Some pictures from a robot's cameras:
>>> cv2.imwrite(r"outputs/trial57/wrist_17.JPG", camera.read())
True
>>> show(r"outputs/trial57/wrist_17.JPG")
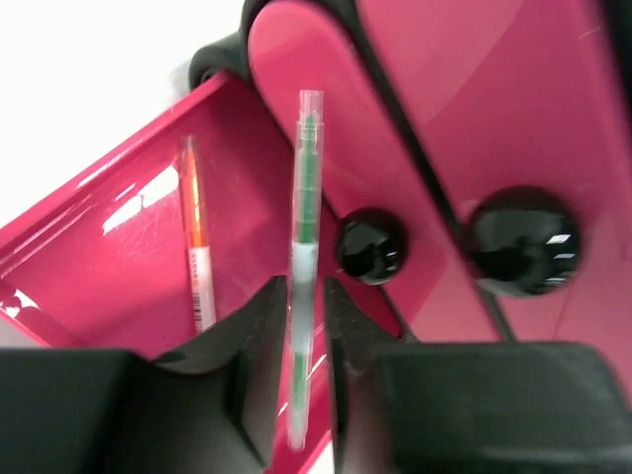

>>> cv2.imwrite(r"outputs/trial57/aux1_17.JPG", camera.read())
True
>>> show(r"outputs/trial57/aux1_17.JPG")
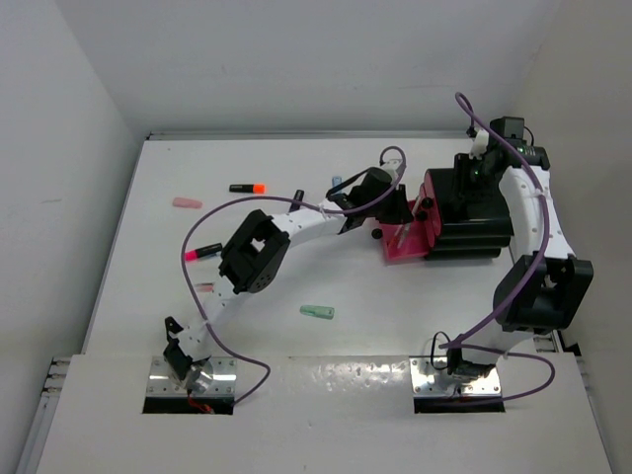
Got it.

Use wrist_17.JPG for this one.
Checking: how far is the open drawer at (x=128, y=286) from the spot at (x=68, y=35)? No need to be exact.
5 inches
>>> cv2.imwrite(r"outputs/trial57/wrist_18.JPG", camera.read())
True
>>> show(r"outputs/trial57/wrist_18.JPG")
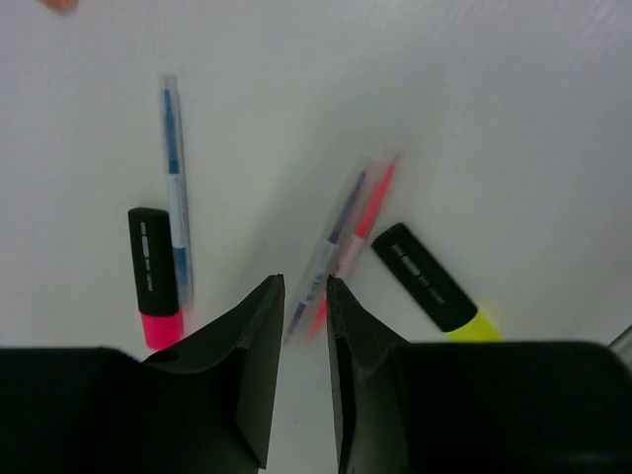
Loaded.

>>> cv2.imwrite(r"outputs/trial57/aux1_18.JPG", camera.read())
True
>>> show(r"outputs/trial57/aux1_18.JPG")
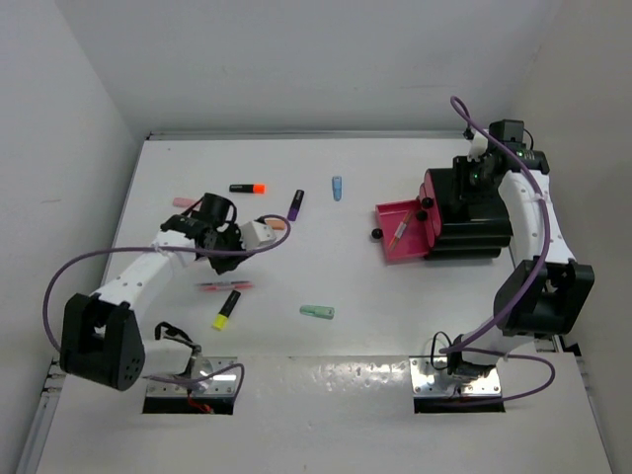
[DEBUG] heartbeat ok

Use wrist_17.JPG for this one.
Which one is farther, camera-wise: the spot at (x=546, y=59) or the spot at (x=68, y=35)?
The spot at (x=68, y=35)
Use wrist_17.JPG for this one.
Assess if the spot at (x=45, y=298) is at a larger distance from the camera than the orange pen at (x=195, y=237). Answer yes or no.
No
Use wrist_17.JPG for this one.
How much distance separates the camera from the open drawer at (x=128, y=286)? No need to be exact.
7 inches
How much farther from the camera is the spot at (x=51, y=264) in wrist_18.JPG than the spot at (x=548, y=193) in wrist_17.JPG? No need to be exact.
7 inches
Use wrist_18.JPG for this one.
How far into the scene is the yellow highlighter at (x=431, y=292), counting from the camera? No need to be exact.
9 inches
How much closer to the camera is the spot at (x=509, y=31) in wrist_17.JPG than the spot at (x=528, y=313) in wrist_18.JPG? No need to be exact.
6 inches
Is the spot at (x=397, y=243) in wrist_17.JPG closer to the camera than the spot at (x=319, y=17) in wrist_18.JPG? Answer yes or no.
Yes
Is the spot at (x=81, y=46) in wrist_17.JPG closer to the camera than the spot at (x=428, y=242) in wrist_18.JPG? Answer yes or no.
Yes
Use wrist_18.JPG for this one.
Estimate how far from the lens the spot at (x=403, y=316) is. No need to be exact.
10 inches
